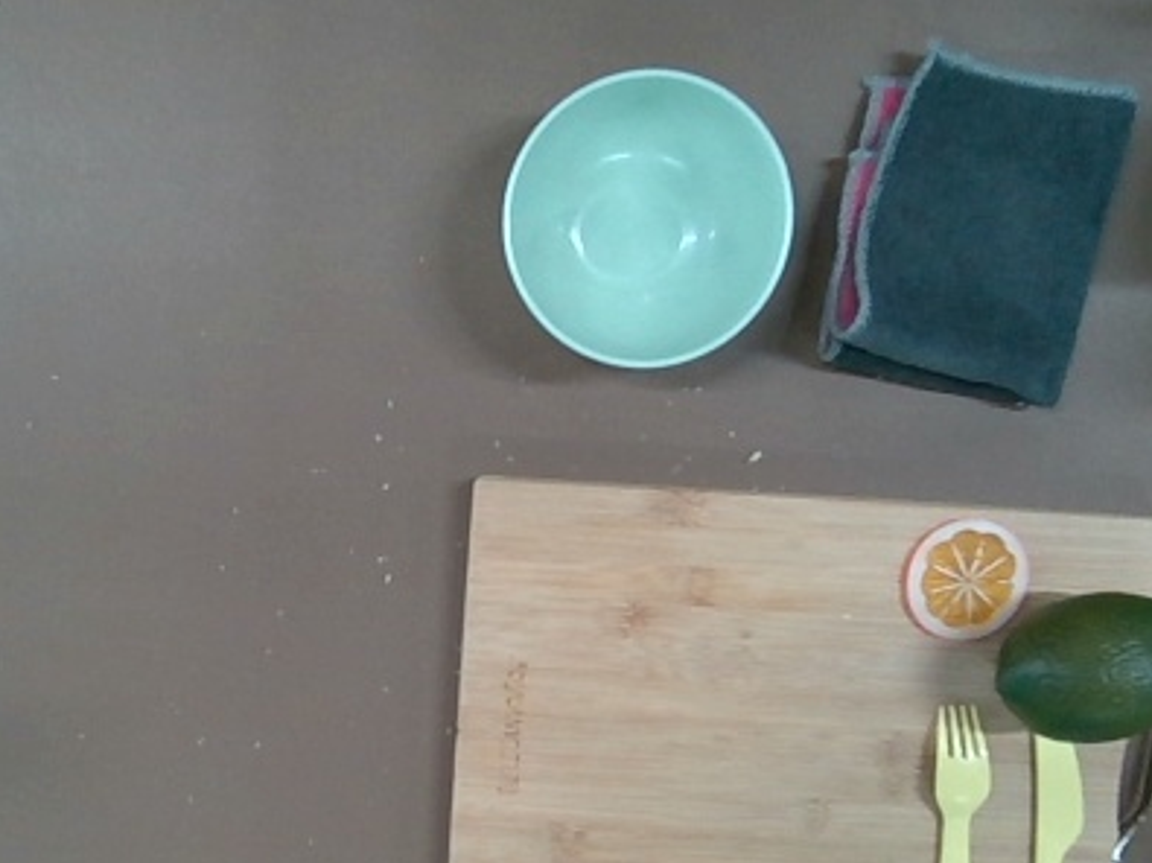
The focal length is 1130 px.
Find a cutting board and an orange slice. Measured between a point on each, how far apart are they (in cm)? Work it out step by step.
Cutting board: pixel (698, 692), depth ≈ 54.1 cm
Orange slice: pixel (966, 575), depth ≈ 52.2 cm
Offset in the image plane ≈ 13.3 cm
Depth offset = 54.1 - 52.2 = 1.9 cm
Distance = √(offset in the image plane² + depth offset²) = √(13.3² + 1.9²) = 13.4 cm
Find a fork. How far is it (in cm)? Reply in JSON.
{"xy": [958, 721], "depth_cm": 53.5}
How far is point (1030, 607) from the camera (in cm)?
52.5
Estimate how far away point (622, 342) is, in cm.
49.0
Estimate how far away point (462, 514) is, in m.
0.54
